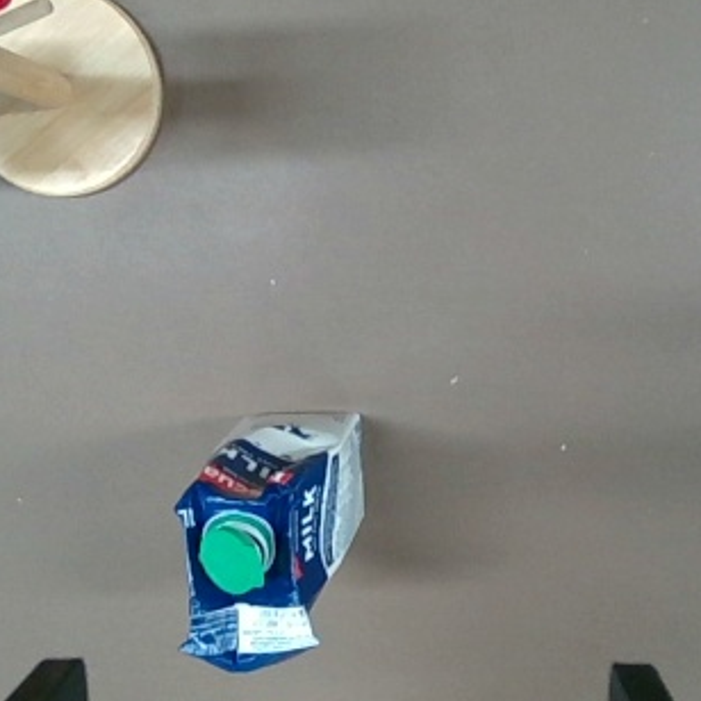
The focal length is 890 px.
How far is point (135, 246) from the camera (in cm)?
56.0
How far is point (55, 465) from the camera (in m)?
0.59
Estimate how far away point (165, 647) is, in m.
0.61
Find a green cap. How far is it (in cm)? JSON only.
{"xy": [237, 549], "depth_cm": 38.6}
